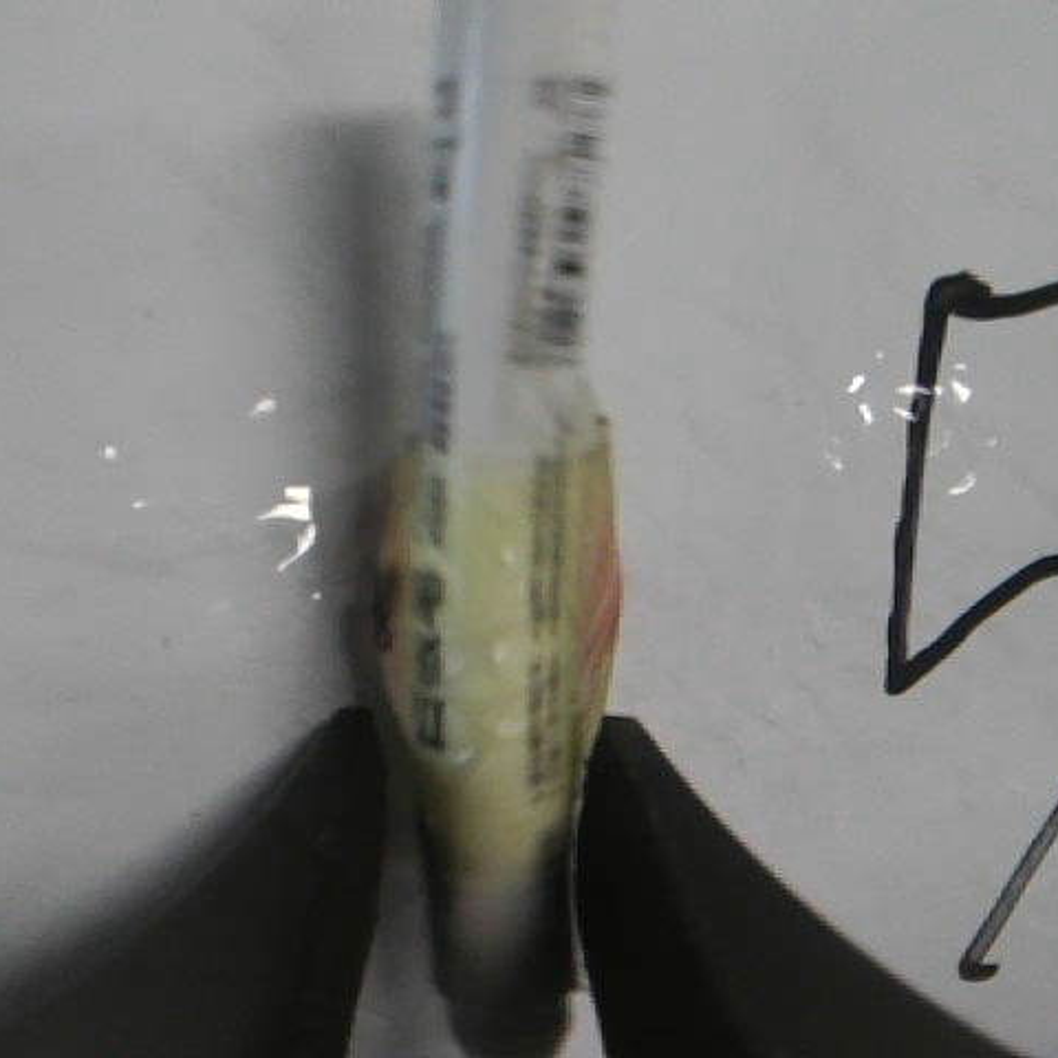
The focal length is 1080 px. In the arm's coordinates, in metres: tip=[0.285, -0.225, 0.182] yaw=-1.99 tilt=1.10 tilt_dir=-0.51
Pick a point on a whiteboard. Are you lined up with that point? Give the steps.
Whiteboard: at (98, 263)
Where the gripper would land if lowered straight down: (480, 794)
Gap right in the picture ≈ -0.048 m
Gap up in the picture ≈ 0.041 m
Picture right, in the arm's axes = (cos(yaw), sin(yaw)) = (cos(-1.99), sin(-1.99)) = (-0.407, -0.913)
Picture up, in the arm's axes = (-sin(yaw), cos(yaw)) = (0.913, -0.407)
Move = gap right · picture right + gap up · picture up = -0.048 · (-0.407, -0.913) + 0.041 · (0.913, -0.407) = (0.057, 0.027) m
Target = tip + move = (0.285, -0.225) + (0.057, 0.027) = (0.342, -0.198) m
Length of the move = √(0.057² + 0.027²) = 0.063 m
Lined up (within 0.02 m)? 0.063 ≥ 0.02, so no
